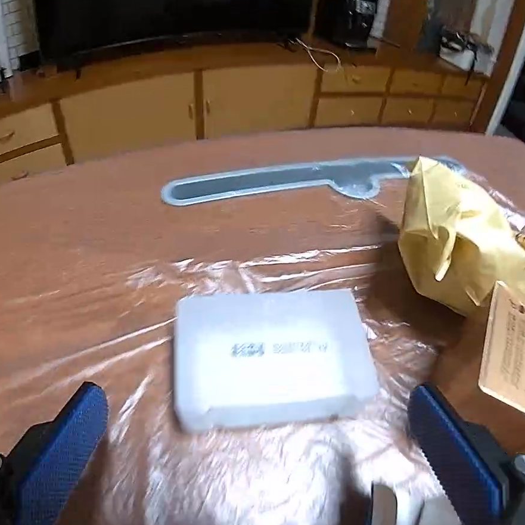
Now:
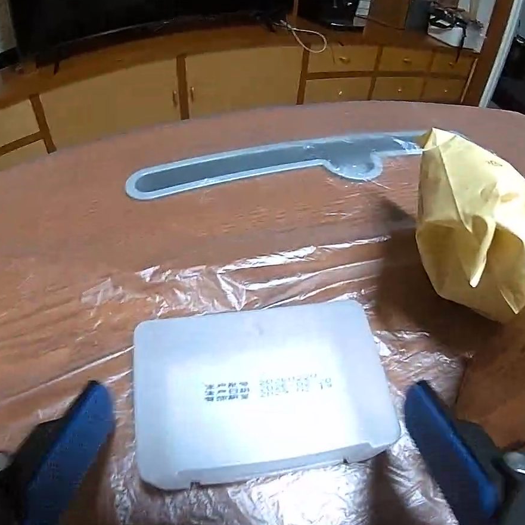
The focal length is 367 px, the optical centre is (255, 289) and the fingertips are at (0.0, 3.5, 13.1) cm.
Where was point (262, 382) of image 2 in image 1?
[275, 344]
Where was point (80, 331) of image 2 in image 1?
[124, 307]
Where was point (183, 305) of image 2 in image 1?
[211, 291]
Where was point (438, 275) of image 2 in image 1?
[415, 275]
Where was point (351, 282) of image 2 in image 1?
[347, 280]
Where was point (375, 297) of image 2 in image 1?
[366, 293]
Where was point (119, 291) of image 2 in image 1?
[159, 277]
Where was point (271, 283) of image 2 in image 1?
[282, 277]
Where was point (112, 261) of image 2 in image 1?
[151, 254]
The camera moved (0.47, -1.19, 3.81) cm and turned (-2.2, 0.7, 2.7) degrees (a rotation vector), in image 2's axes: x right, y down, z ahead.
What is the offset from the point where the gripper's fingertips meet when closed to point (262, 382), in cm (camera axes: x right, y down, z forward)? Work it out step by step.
Same point in image 1: (275, 344)
Lens distortion: small
Without the rotation = (275, 344) rotated by (2.2, -0.7, -2.7) degrees = (273, 329)
Shift in y = 329 − 382 = -53 px
Pixels from centre = 329 − 289 = 40 px
Depth = (focal length × move down − pixels from centre × move ahead) ÷ shift = (367 × (-1.19) − 40 × 3.81) ÷ (-53) = (-436.73 − 152.4) ÷ (-53) = -589.13 ÷ (-53) = 11.1 cm
Right of the camera = (x − centre x) × depth ÷ focal length = (262 − 255) × 11.1 ÷ 367 = 0.2 cm
Down from the camera = (y − centre y) × depth ÷ focal length = (382 − 289) × 11.1 ÷ 367 = 2.8 cm
From the fingertips = (right, down, depth) − fingertips = (0.2, 2.8, 11.1) − (0.0, 3.5, 13.1) = (0.2, -0.7, -2.0) cm
Would the fingertips close on that exact spot? maybe
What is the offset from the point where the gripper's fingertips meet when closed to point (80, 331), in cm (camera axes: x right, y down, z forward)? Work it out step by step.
Same point in image 1: (124, 307)
Lens distortion: too large to triangulate
Depth ≈ 14.0 cm
Right of the camera ≈ -7.3 cm
Down from the camera ≈ 1.7 cm
From the fingertips = (right, down, depth) − fingertips = (-7.3, 1.7, 14.0) − (0.0, 3.5, 13.1) = (-7.3, -1.8, 0.9) cm
Would the fingertips close on that exact spot? no
